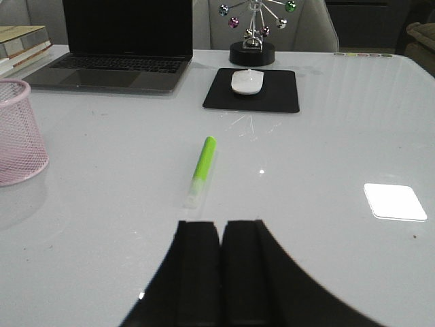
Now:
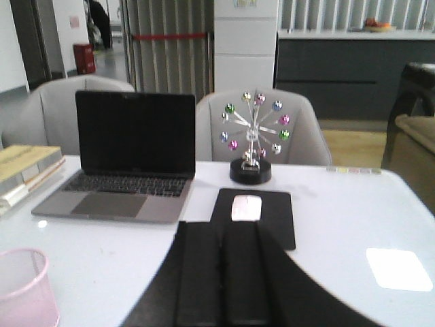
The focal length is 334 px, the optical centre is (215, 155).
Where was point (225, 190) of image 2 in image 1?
[224, 69]
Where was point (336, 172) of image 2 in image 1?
[344, 56]
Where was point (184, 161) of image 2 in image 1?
[180, 45]
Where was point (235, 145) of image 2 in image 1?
[236, 22]
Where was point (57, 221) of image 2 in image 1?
[45, 91]
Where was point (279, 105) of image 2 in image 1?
out of view
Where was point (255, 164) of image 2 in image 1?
[258, 43]
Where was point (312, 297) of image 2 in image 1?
on the gripper
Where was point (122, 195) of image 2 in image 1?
[113, 71]
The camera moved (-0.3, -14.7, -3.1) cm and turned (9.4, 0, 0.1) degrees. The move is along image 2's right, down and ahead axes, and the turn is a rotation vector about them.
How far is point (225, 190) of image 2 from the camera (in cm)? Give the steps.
Match in image 1: (224, 69)
Lens distortion: small
With the camera's turn undone = (224, 69) rotated by (-9.4, 0, -0.1) degrees = (224, 126)
Disparity in y = 126 − 190 = -64 px
Pixels from centre = 126 − 155 = -29 px
Depth = (focal length × move down − pixels from centre × move ahead) / disparity = (334 × (-14.7) − (-29) × (-3.1)) / (-64) = (-4909.8 − 89.9) / (-64) = -4999.7 / (-64) = 78.1 cm
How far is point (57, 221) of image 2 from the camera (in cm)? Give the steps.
Match in image 1: (45, 91)
Lens distortion: small
With the camera's turn undone = (45, 91) rotated by (-9.4, 0, -0.1) degrees = (48, 147)
Disparity in y = 147 − 221 = -74 px
Pixels from centre = 147 − 155 = -8 px
Depth = (focal length × move down − pixels from centre × move ahead) / disparity = (334 × (-14.7) − (-8) × (-3.1)) / (-74) = (-4909.8 − 24.8) / (-74) = -4934.6 / (-74) = 66.7 cm
